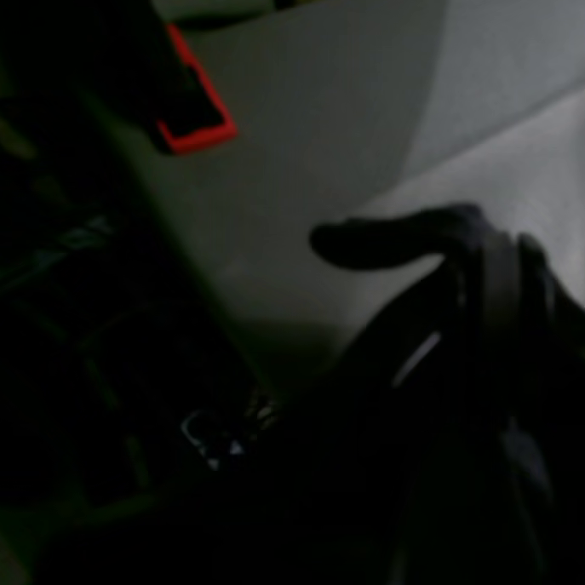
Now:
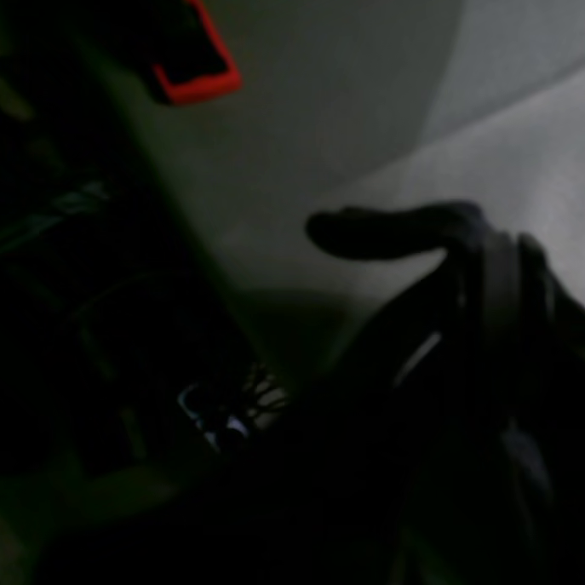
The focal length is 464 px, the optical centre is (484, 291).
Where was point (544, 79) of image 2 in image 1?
[517, 114]
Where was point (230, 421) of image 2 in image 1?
[233, 447]
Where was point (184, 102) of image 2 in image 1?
[185, 152]
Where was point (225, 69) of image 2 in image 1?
[222, 121]
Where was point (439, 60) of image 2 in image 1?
[419, 101]
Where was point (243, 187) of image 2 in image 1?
[239, 226]
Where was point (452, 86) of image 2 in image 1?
[431, 125]
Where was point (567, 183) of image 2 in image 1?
[542, 209]
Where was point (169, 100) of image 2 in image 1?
[171, 150]
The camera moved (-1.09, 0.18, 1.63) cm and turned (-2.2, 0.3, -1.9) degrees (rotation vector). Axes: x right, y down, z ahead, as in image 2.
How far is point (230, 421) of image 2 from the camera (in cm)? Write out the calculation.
In image 1: (233, 447)
Lens distortion: small
With the camera's turn undone = (233, 447) rotated by (2.2, -0.3, 1.9) degrees = (228, 420)
Parallax in x = 228 - 230 = -2 px, too small to triangulate
Depth by eye: about 74.4 cm
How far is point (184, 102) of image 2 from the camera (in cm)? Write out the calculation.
In image 1: (185, 152)
Lens distortion: small
With the camera's turn undone = (185, 152) rotated by (2.2, -0.3, 1.9) degrees = (183, 122)
Parallax in y = 122 - 102 = 20 px
Pixels from centre = 122 - 291 = -169 px
Depth = (focal length * move down - pixels from centre * move ahead) / parallax = (464 * 0.18 - (-169) * 1.63) / 20 = (83.52 - (-275.47)) / 20 = 358.99 / 20 = 17.9 cm
